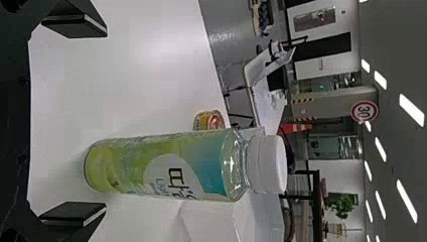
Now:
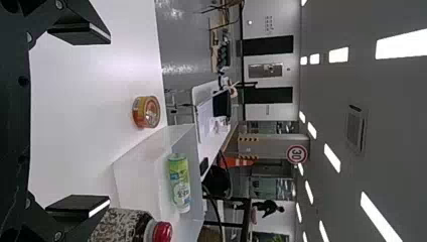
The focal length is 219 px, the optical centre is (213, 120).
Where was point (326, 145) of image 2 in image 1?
[402, 96]
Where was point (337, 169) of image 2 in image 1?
[420, 123]
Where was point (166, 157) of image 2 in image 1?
hidden
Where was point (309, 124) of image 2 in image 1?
[376, 73]
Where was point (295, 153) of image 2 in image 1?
[362, 111]
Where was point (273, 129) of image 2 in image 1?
[329, 84]
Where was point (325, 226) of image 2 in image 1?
[404, 185]
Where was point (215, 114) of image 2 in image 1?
[270, 88]
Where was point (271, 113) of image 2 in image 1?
[325, 67]
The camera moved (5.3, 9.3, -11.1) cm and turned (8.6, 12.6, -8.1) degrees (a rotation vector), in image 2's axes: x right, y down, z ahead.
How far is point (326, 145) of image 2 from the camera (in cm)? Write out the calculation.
Same point in image 1: (402, 96)
Lens distortion: small
With the camera's turn undone = (402, 96) rotated by (-8.6, -12.6, 8.1) degrees = (330, 150)
Parallax in y = 150 - 145 = 5 px, too small to triangulate
Depth by eye ≈ 557.6 cm
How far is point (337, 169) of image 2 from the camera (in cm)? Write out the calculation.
Same point in image 1: (420, 123)
Lens distortion: small
With the camera's turn undone = (420, 123) rotated by (-8.6, -12.6, 8.1) degrees = (342, 175)
Parallax in y = 175 - 169 = 6 px, too small to triangulate
Depth by eye ≈ 488.2 cm
